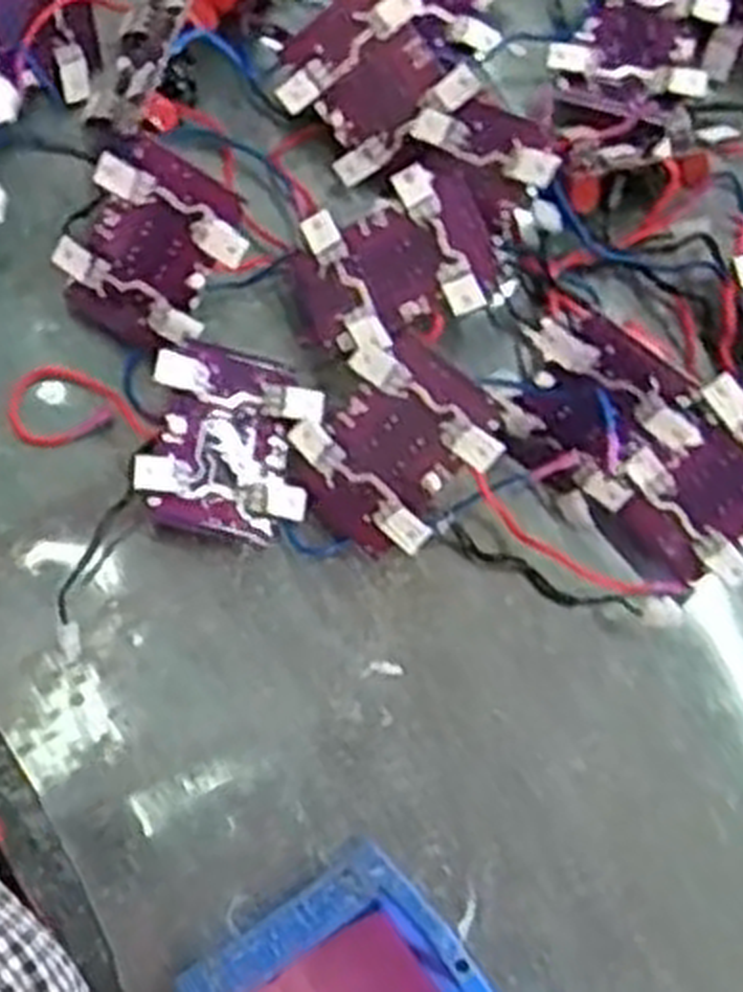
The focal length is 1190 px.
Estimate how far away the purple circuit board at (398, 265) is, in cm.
61.3
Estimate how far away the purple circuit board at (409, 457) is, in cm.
59.0
